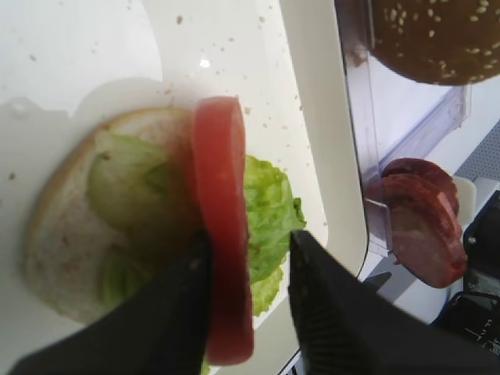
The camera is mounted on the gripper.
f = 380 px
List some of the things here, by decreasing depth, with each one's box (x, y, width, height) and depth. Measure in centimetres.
clear plastic container: [336, 0, 135, 255], 27.7 cm
red meat slice: [382, 158, 77, 58], 24.3 cm
red meat slice: [382, 174, 85, 114], 22.1 cm
green lettuce leaf: [251, 267, 33, 49], 20.6 cm
green lettuce leaf: [244, 155, 61, 129], 17.4 cm
sesame bun top: [370, 0, 130, 85], 16.0 cm
bread bun half: [24, 109, 167, 214], 12.6 cm

